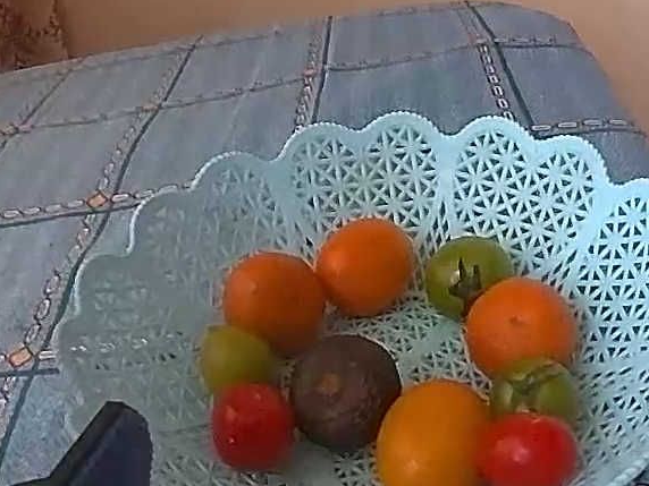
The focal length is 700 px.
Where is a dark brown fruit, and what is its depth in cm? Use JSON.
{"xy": [346, 384], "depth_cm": 21.3}
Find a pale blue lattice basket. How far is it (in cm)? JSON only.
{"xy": [579, 231], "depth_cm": 27.0}
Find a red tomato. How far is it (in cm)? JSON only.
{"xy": [529, 451], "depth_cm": 17.6}
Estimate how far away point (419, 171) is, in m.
0.31
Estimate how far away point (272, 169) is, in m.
0.30
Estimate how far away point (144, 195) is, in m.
0.39
